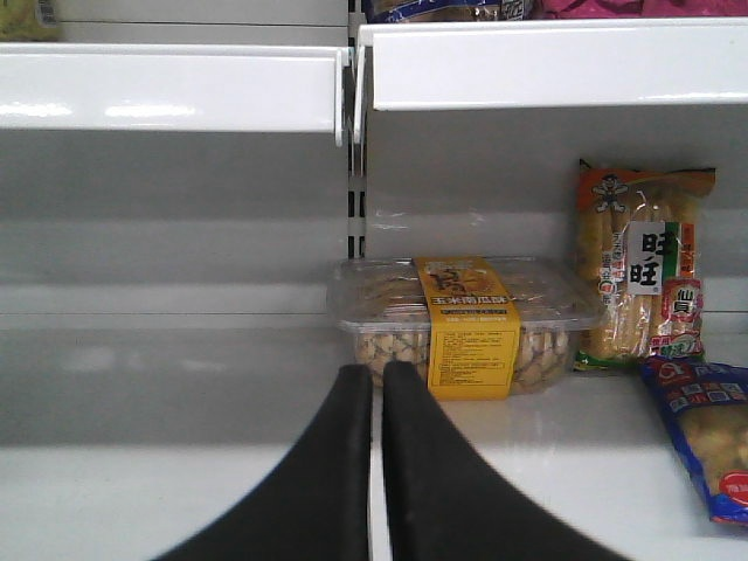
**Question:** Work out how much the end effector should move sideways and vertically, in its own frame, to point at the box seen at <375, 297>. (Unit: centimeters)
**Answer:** 0.6 cm right, 14.5 cm down

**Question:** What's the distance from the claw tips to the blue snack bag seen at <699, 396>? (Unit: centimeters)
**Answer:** 43.6 cm

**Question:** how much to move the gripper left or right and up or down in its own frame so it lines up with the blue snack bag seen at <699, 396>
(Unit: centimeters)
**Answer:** 26.2 cm right, 19.6 cm down

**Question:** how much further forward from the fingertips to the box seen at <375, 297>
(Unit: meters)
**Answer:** 0.367 m

